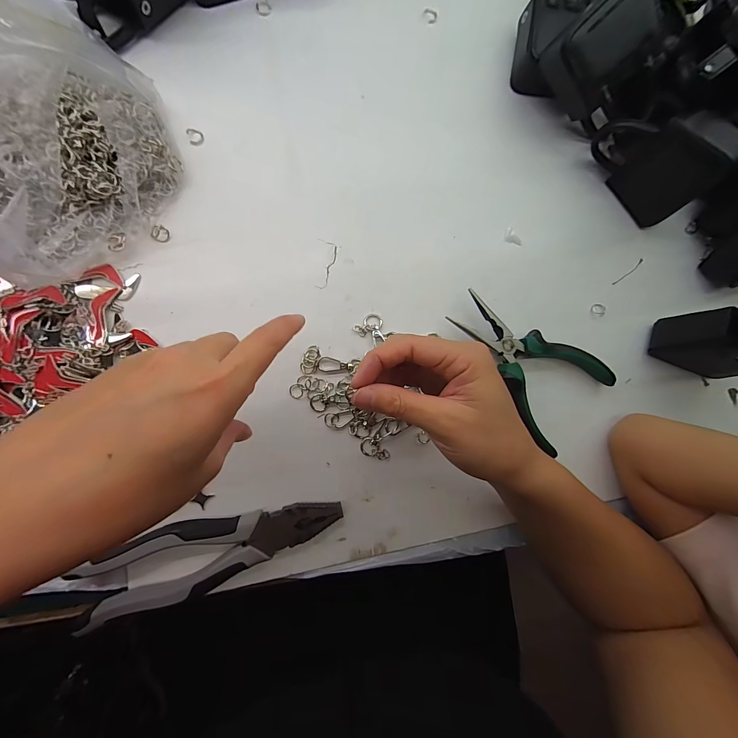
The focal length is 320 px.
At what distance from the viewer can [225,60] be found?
28.3 centimetres

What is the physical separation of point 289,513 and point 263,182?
276 mm

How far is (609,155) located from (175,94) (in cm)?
40.1

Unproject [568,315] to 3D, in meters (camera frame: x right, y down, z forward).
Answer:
(0.190, -0.051, 0.307)

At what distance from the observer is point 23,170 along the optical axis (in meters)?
0.213

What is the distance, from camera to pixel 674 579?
241 millimetres

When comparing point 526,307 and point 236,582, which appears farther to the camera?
point 526,307

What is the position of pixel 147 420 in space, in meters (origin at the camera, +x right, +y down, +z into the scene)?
(-0.088, 0.020, 0.128)

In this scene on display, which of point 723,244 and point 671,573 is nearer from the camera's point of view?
point 671,573

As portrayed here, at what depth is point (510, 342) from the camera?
27.8 cm

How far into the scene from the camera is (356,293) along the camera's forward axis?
0.930ft

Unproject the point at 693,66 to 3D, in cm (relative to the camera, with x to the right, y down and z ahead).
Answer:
(23.5, -21.9, 23.3)

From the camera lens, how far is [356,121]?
294 millimetres

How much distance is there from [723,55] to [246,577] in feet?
1.710

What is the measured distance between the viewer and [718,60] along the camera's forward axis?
22.9 cm

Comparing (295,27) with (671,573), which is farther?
(295,27)

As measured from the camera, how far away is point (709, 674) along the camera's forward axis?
0.665 ft

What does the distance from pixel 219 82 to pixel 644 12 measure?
1.125 ft

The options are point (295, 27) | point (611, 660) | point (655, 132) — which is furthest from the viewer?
point (295, 27)

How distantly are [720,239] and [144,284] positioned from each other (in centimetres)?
51.3

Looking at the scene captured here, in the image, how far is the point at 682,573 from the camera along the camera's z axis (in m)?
0.248

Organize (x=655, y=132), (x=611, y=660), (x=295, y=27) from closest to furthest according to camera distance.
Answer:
(x=611, y=660), (x=655, y=132), (x=295, y=27)

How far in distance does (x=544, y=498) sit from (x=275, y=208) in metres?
0.299
